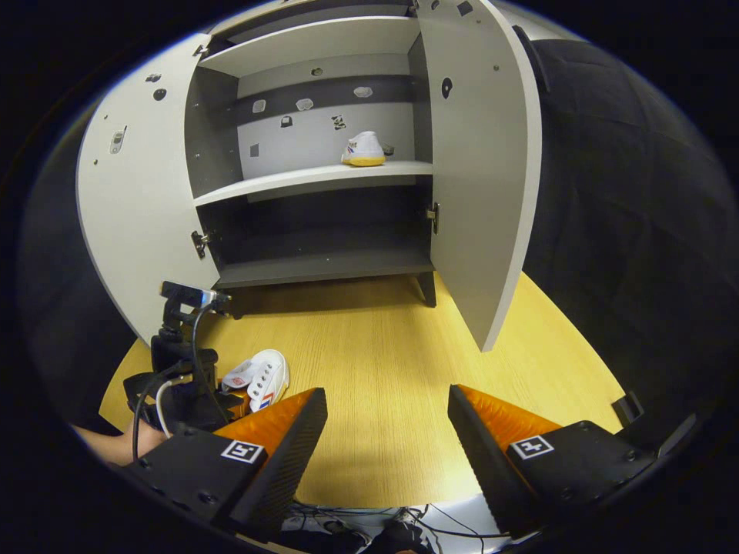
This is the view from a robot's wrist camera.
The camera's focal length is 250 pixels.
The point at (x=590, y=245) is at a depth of 59.7cm.
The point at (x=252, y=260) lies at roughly 54.0cm from the camera.
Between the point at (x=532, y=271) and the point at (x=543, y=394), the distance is 79.2cm.
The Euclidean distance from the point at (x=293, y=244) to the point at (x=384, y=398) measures 45.7cm.
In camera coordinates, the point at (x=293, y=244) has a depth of 60.2cm.
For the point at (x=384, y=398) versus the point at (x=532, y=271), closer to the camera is the point at (x=384, y=398).
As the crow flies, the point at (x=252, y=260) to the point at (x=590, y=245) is 106.3cm.
